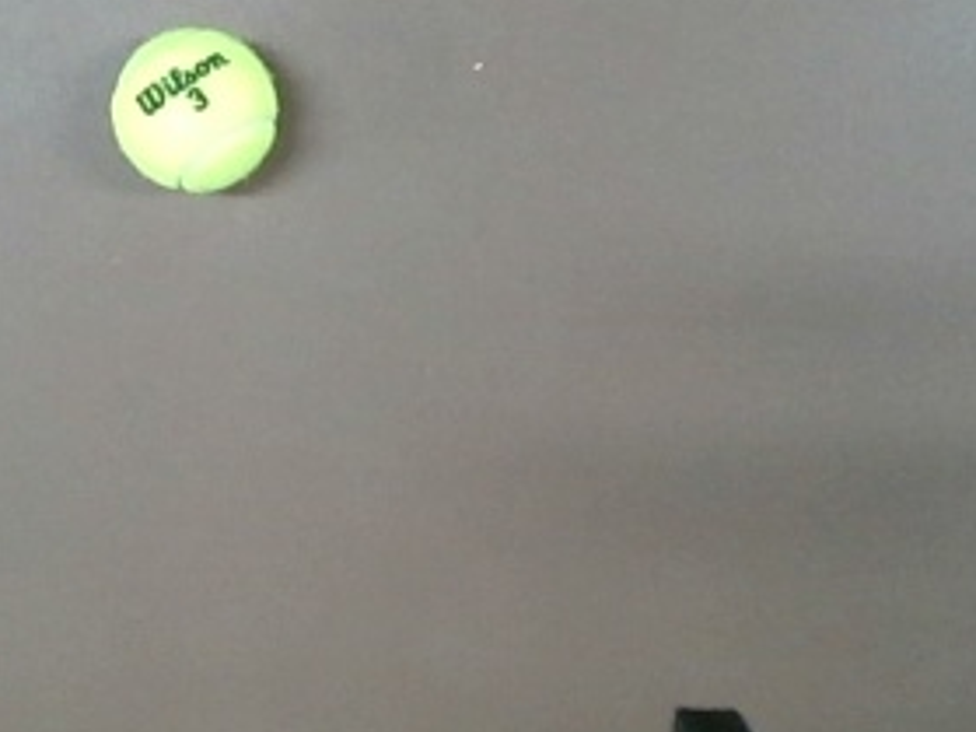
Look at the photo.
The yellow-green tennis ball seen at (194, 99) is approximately 6.7 centimetres in width.
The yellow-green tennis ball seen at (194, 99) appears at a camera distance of 54.6 centimetres.
